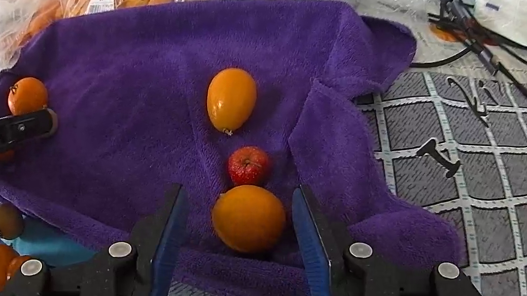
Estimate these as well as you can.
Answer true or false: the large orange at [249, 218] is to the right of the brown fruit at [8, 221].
True.
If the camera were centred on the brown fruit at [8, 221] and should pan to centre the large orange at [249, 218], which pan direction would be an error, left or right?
Left.
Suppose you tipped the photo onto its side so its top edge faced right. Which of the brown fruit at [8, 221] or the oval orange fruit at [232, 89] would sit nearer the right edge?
The oval orange fruit.
